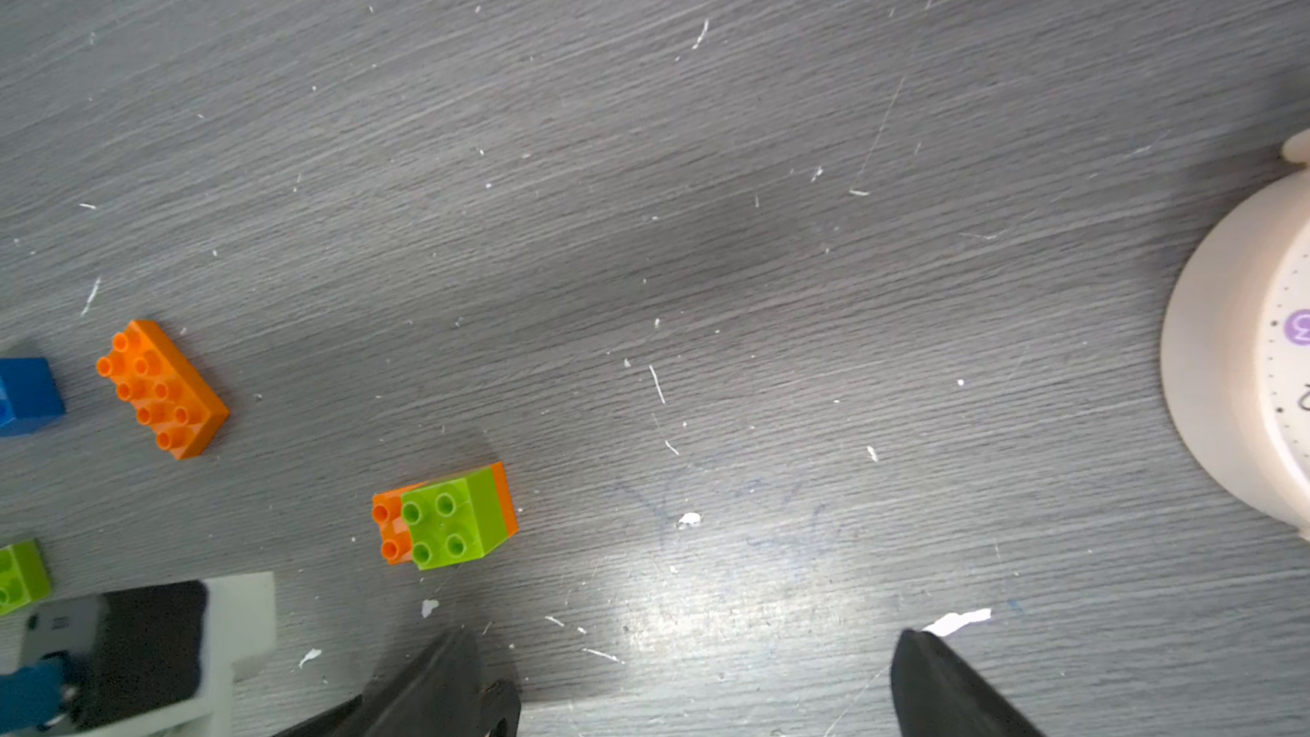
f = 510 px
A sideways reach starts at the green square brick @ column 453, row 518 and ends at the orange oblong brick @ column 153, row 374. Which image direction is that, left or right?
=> left
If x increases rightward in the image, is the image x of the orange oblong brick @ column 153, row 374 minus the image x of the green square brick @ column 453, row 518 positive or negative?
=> negative
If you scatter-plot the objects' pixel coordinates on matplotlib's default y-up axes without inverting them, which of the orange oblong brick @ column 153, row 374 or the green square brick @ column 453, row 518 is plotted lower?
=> the orange oblong brick
